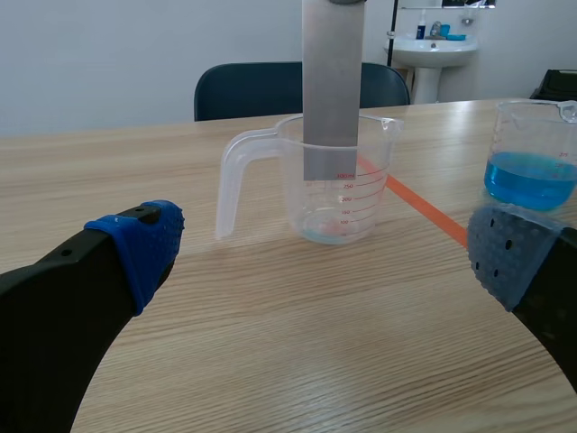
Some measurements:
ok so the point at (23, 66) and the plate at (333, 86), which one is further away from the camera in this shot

the point at (23, 66)

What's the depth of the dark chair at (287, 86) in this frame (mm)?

718 mm

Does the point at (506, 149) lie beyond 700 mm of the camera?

no

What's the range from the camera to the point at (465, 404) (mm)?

164 mm

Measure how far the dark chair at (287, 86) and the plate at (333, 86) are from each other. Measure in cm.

49.6 cm

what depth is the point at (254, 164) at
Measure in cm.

43.3 cm

